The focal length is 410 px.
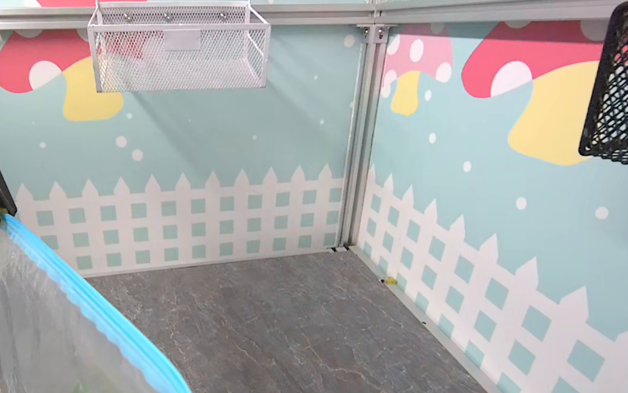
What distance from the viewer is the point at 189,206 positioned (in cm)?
79.2

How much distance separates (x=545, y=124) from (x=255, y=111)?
1.443 feet

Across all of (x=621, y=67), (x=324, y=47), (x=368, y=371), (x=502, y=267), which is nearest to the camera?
(x=621, y=67)

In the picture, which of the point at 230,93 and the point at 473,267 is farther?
the point at 230,93

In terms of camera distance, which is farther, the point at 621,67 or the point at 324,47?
the point at 324,47

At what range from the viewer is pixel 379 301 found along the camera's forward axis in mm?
722

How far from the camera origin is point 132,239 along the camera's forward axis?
0.765m

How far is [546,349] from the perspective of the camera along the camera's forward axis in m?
0.558

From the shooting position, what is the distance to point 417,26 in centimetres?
74.8

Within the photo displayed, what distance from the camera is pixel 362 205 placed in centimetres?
91.7

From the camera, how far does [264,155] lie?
32.33 inches

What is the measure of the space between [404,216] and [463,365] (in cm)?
26.2

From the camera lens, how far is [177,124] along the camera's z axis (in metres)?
0.729

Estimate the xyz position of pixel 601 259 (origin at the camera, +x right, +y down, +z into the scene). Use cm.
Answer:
(28.2, 6.5, 50.6)

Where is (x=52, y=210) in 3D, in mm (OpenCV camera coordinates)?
(-499, 22, 681)

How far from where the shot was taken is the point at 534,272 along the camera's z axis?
0.571m

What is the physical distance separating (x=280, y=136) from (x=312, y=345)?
0.392m

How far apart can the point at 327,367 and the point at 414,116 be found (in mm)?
421

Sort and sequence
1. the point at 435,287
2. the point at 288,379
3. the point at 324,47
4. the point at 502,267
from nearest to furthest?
1. the point at 288,379
2. the point at 502,267
3. the point at 435,287
4. the point at 324,47

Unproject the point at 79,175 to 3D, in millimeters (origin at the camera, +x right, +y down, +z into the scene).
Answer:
(-439, -40, 683)

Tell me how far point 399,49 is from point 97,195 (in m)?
0.606

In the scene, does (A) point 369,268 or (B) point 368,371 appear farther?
(A) point 369,268

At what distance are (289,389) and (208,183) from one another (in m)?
0.418
